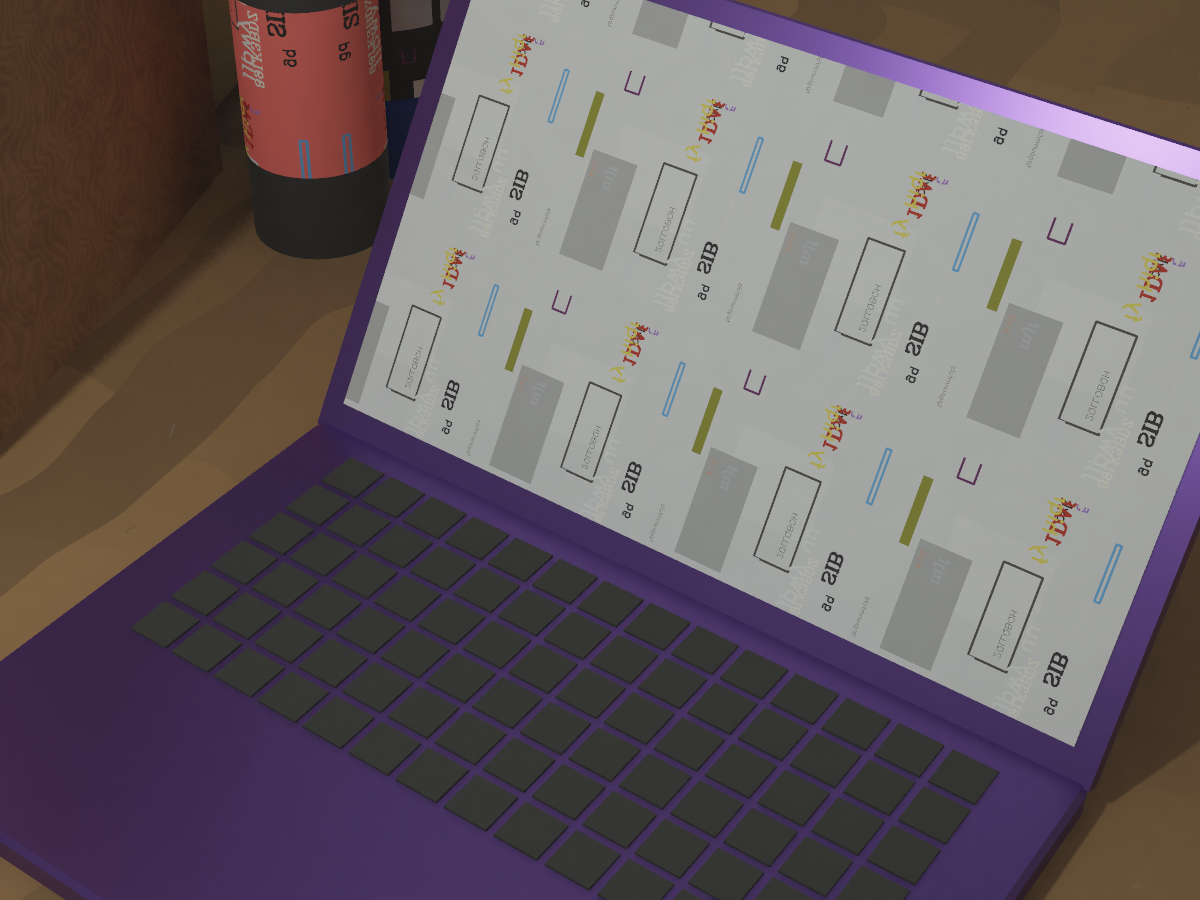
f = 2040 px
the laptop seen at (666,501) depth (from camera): 69.6 centimetres
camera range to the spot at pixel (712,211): 68.7 centimetres
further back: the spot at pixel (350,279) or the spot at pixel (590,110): the spot at pixel (350,279)
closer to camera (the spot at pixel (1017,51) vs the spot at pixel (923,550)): the spot at pixel (923,550)
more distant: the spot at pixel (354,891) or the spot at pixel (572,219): the spot at pixel (572,219)
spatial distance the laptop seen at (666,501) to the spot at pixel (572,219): 10.5 centimetres
